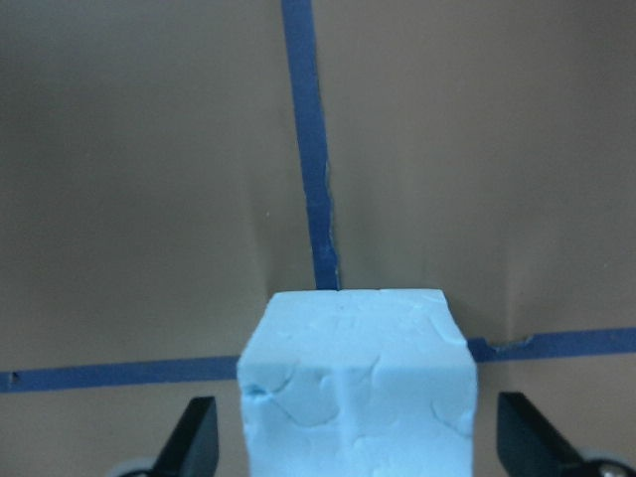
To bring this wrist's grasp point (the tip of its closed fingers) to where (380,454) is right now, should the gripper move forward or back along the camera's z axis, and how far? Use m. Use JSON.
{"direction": "back", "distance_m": 0.043}

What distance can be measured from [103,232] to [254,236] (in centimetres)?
5.9

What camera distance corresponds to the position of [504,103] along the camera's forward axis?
15.1 centimetres

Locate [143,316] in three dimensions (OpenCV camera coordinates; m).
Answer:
(-0.070, 0.031, 0.182)

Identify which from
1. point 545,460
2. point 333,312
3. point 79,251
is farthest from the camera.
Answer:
point 79,251

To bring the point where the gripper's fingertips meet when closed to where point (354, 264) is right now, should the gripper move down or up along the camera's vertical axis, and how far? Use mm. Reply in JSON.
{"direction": "up", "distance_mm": 48}

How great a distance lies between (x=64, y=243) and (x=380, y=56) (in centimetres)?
13.7

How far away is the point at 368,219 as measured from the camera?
164 mm

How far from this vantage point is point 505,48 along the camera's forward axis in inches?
5.80

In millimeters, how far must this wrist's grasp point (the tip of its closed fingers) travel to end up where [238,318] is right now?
54

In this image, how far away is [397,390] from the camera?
113mm

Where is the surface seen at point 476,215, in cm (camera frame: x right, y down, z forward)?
(5.4, -0.8, 15.9)

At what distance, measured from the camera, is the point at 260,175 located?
165mm

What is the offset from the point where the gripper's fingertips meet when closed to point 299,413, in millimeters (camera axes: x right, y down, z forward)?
(-17, -13, -43)

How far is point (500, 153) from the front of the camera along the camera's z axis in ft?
0.505

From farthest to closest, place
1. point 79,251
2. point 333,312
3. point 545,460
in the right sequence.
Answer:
point 79,251, point 333,312, point 545,460

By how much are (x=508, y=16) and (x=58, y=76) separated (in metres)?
0.156

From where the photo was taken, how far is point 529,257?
0.160m

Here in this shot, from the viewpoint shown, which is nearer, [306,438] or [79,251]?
[306,438]

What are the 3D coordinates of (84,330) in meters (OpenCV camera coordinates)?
(-0.095, 0.037, 0.187)

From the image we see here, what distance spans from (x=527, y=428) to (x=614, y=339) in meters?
0.064

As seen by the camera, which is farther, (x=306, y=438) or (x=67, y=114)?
(x=67, y=114)

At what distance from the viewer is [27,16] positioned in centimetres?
16.3

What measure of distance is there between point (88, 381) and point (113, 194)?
0.080m

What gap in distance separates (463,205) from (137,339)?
0.444ft

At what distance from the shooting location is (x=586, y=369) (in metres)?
0.166

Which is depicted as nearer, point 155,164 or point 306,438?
point 306,438
